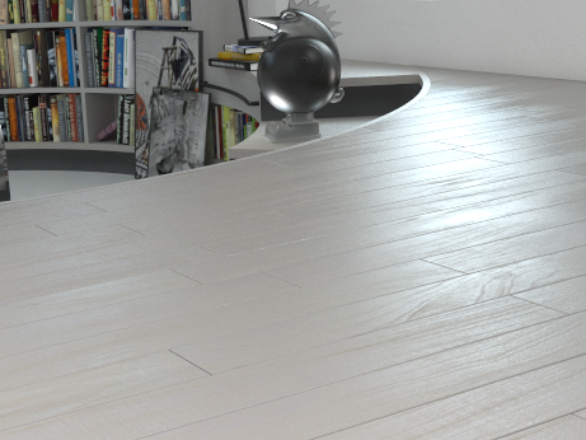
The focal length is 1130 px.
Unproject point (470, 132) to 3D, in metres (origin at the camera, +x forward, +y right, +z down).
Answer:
(3.50, 0.54, -0.27)

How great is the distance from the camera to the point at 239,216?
2567 millimetres

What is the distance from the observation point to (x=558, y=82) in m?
4.52

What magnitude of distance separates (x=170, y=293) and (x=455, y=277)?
0.51 meters

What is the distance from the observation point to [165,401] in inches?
60.9

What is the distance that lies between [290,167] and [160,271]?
3.28ft

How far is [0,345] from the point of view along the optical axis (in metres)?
1.78

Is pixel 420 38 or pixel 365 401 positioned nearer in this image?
pixel 365 401

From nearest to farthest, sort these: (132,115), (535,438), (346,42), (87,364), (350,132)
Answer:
(535,438)
(87,364)
(350,132)
(346,42)
(132,115)

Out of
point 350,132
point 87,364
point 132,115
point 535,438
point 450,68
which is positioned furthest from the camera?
point 132,115

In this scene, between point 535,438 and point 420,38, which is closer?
point 535,438

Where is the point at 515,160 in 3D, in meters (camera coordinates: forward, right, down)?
(3.06, 0.58, -0.16)

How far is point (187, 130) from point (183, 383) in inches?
175

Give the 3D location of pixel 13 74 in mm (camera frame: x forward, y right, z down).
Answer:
(6757, -1710, -893)

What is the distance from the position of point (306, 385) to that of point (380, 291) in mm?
441

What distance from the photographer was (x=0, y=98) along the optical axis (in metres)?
6.81

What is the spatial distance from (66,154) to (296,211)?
4408 mm

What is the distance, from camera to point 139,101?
633cm

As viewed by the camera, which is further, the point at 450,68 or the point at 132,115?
the point at 132,115

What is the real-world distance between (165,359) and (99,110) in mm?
5239

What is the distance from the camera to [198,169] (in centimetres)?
311

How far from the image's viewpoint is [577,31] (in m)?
4.50

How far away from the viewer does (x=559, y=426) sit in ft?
4.75
